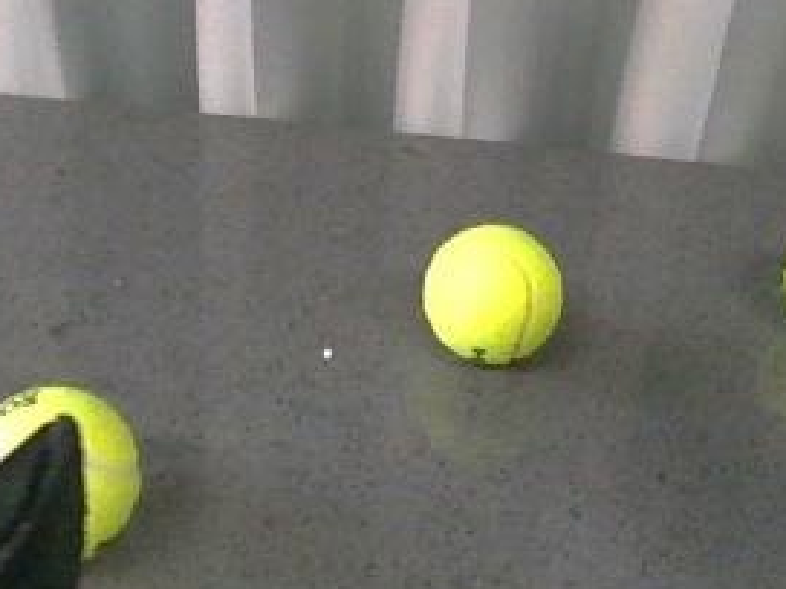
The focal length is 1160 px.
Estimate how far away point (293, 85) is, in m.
0.765
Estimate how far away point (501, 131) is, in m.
0.759
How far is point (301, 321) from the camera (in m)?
0.583
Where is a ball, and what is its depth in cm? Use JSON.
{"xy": [495, 281], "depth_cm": 53.0}
